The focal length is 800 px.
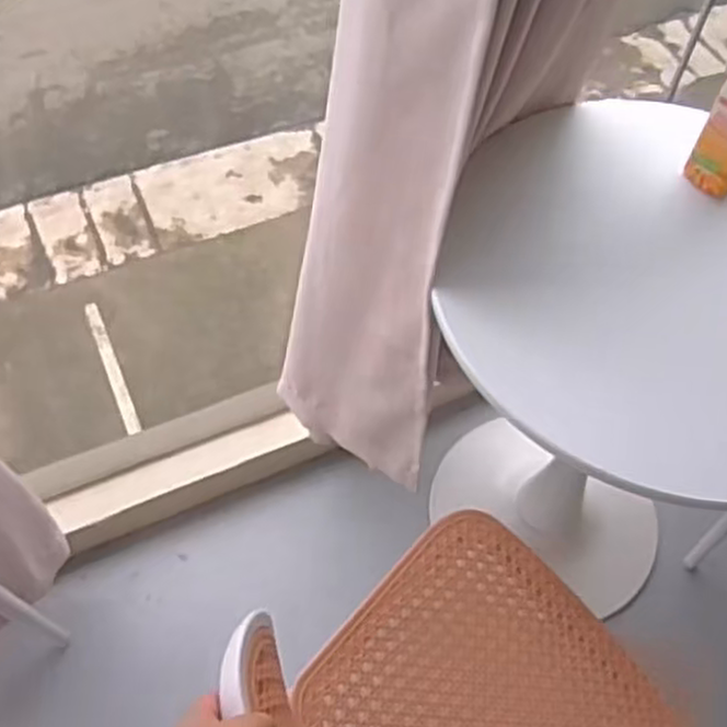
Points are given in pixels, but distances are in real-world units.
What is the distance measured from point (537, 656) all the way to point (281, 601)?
617mm

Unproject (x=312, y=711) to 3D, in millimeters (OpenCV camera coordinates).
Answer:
(-49, 359, 808)

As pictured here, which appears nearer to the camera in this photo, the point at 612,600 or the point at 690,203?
the point at 690,203

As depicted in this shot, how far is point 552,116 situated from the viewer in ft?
3.428

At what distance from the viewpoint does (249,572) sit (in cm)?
137.1

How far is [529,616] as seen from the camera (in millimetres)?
899

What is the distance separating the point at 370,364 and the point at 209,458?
448 millimetres

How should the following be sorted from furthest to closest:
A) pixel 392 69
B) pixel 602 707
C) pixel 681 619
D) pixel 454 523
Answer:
pixel 681 619 > pixel 454 523 > pixel 602 707 > pixel 392 69

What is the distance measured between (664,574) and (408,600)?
2.245ft

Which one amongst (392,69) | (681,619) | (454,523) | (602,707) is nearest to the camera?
(392,69)

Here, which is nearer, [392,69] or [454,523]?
[392,69]

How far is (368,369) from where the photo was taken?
3.539 feet

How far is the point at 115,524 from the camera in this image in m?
1.294

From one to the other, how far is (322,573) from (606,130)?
2.808 ft

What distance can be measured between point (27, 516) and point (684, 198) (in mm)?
930

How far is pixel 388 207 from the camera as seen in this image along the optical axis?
35.40 inches

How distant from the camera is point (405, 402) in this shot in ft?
3.441

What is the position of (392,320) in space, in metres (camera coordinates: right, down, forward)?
(0.039, -0.048, 0.976)

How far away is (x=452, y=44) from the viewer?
27.14 inches

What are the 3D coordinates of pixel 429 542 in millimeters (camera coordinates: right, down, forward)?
(81, 212, 922)

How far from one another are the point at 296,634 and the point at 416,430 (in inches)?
20.00

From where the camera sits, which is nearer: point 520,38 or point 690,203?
point 520,38

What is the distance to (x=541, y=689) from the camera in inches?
33.36
